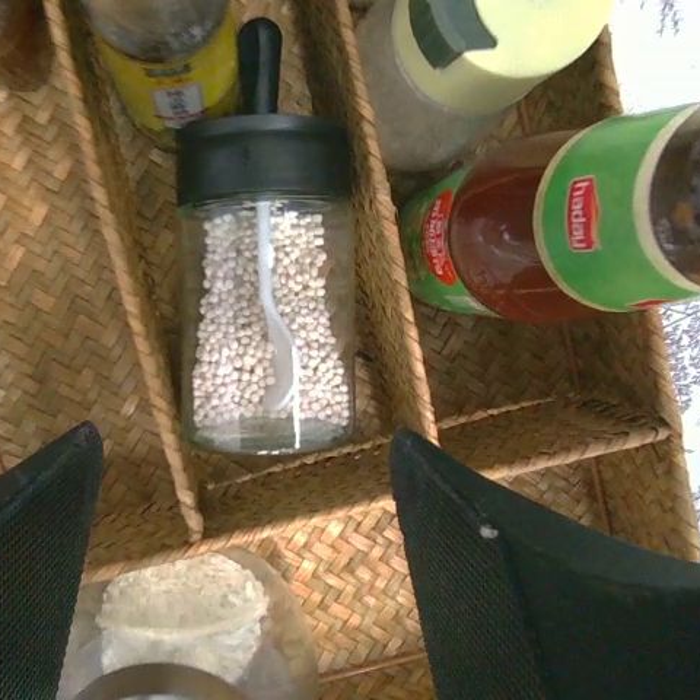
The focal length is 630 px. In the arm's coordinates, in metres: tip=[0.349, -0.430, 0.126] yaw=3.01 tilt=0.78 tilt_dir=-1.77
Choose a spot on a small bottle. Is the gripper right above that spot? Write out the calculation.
Small bottle: pixel (684, 203)
Where the gripper would land: (236, 392)
Gap right in the image ≈ 0.069 m
Gap up in the image ≈ 0.049 m
Image right, in the arm's axes = (cos(yaw), sin(yaw)) = (cos(3.01), sin(3.01)) = (-0.991, 0.131)
Image up, in the arm's axes = (-sin(yaw), cos(yaw)) = (-0.131, -0.991)
Move = gap right × image right + gap up × image up = 0.069 × (-0.991, 0.131) + 0.049 × (-0.131, -0.991) = (-0.075, -0.040) m
Target = tip + move = (0.349, -0.430) + (-0.075, -0.040) = (0.274, -0.470) m
Distance to move = √((-0.075)² + (-0.040)²) = 0.085 m
Lined up (within 0.02 m)? 0.085 ≥ 0.02, so no
